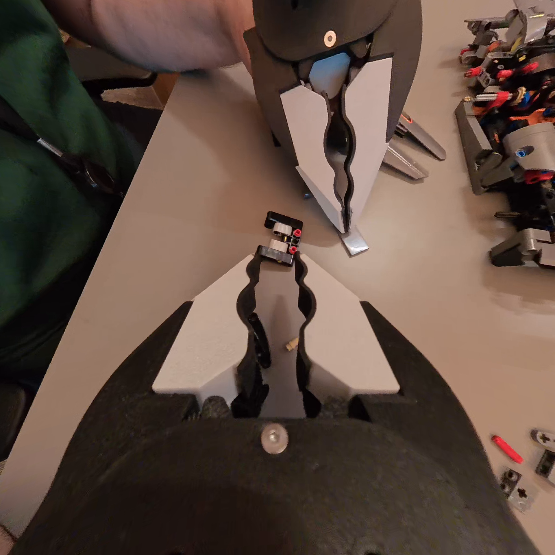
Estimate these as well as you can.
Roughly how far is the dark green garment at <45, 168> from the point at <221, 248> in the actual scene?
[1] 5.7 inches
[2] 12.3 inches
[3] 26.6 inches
1
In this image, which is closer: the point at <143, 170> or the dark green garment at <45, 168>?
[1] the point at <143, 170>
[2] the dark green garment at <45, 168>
2
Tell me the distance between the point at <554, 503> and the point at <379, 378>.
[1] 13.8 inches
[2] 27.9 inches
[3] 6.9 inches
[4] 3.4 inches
3
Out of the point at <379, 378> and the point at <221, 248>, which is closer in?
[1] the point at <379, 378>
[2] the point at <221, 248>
1
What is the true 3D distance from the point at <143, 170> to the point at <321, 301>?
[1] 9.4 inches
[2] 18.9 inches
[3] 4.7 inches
1
